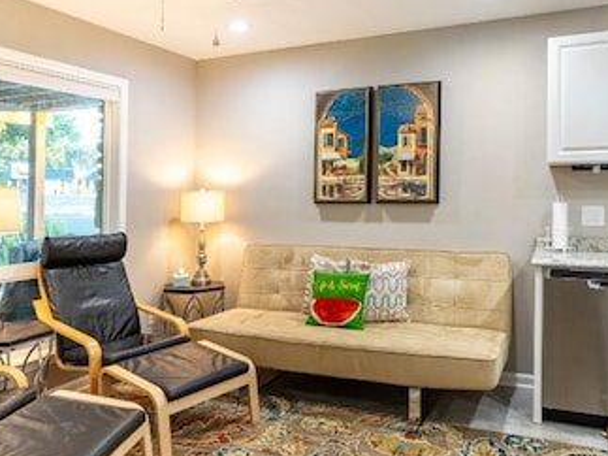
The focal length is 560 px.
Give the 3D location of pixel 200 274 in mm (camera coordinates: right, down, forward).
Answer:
(-819, 356, 4457)

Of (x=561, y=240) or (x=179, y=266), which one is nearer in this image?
(x=561, y=240)

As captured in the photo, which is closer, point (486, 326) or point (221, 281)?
point (486, 326)

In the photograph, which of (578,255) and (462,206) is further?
(462,206)

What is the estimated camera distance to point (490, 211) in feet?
12.6

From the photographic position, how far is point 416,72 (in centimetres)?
400

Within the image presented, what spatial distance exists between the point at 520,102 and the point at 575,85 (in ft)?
1.50

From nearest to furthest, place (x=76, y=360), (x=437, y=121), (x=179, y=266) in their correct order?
(x=76, y=360) < (x=437, y=121) < (x=179, y=266)

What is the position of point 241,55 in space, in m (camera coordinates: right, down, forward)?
(-0.52, -1.44, 4.61)

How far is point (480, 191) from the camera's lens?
3866 millimetres

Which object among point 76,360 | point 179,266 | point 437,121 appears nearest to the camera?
point 76,360

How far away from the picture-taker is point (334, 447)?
2.97m

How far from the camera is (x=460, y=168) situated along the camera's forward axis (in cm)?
392

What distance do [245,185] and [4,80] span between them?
6.38 feet

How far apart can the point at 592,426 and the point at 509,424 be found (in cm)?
44

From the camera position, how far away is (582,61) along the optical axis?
10.7ft

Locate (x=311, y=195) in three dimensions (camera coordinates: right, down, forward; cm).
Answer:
(6, -27, 440)

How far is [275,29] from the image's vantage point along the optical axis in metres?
3.96

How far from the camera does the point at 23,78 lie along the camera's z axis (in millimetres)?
3377

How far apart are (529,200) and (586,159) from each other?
500 millimetres

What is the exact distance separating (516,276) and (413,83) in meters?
1.51

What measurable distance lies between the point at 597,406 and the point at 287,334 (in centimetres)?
177

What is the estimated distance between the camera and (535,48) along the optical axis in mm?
3658
